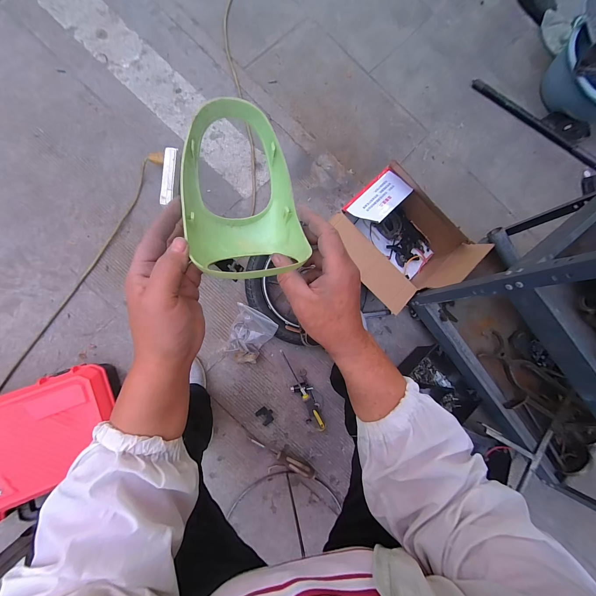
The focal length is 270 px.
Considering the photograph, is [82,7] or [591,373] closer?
[591,373]

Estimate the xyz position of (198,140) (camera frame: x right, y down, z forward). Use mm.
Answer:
(-91, -145, 247)

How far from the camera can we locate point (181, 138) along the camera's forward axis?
846mm

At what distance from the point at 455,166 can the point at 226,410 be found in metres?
1.131

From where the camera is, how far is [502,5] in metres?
1.100

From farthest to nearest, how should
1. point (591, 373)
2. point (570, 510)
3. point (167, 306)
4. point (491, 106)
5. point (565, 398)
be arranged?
1. point (491, 106)
2. point (570, 510)
3. point (565, 398)
4. point (591, 373)
5. point (167, 306)

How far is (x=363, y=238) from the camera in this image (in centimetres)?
75.9

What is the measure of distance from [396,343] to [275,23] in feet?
3.844

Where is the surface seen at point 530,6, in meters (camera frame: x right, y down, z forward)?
(0.940, -1.177, 1.088)

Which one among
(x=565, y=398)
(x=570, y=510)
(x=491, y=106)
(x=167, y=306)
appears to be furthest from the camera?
(x=491, y=106)

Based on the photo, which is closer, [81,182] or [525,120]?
[81,182]

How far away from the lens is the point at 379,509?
0.286 m

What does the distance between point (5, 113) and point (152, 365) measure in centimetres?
108.3

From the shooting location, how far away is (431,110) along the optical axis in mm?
1004

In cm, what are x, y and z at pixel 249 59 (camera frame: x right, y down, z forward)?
(-16.4, -80.6, 91.3)

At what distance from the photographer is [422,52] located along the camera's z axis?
1.028m

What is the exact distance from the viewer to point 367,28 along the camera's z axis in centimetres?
101.0

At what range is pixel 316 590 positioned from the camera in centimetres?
22.7

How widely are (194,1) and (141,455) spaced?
1342 millimetres

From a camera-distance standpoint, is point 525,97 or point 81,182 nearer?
point 81,182

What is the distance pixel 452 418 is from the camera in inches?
10.65

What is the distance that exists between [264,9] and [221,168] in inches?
23.77

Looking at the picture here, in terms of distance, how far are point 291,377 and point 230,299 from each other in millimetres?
295
